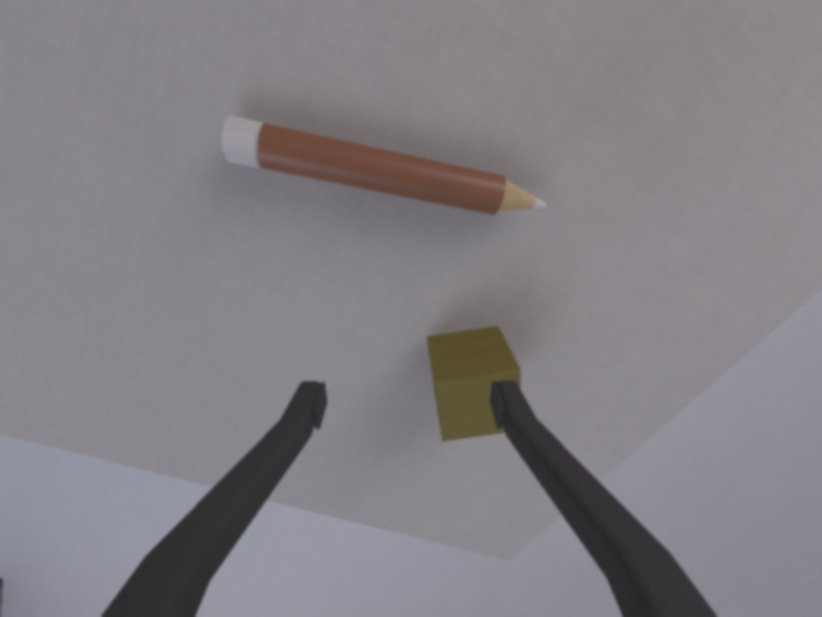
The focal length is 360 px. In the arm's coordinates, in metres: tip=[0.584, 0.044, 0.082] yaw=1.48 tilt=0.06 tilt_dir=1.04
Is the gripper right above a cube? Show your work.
Cube: pixel (469, 380)
Where the gripper would land: (402, 310)
Gap right in the image: about 0.031 m
Gap up in the image: about -0.015 m
Image right, in the arm's axes = (cos(yaw), sin(yaw)) = (cos(1.48), sin(1.48)) = (0.091, 0.996)
Image up, in the arm's axes = (-sin(yaw), cos(yaw)) = (-0.996, 0.091)
Move = gap right * image right + gap up * image up = 0.031 * (0.091, 0.996) + (-0.015) * (-0.996, 0.091) = (0.018, 0.030) m
Target = tip + move = (0.584, 0.044) + (0.018, 0.030) = (0.602, 0.074) m
Length of the move = sqrt(0.018^2 + 0.030^2) = 0.035 m
Lined up (within 0.02 m)? 0.035 >= 0.02, so no
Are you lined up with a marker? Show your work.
Marker: pixel (370, 167)
Where the gripper would land: (402, 310)
Gap right in the image: about -0.013 m
Gap up in the image: about 0.075 m
Image right, in the arm's axes = (cos(yaw), sin(yaw)) = (cos(1.48), sin(1.48)) = (0.091, 0.996)
Image up, in the arm's axes = (-sin(yaw), cos(yaw)) = (-0.996, 0.091)
Move = gap right * image right + gap up * image up = -0.013 * (0.091, 0.996) + 0.075 * (-0.996, 0.091) = (-0.076, -0.006) m
Target = tip + move = (0.584, 0.044) + (-0.076, -0.006) = (0.508, 0.038) m
Length of the move = sqrt((-0.076)^2 + (-0.006)^2) = 0.076 m
Lined up (within 0.02 m)? 0.076 >= 0.02, so no
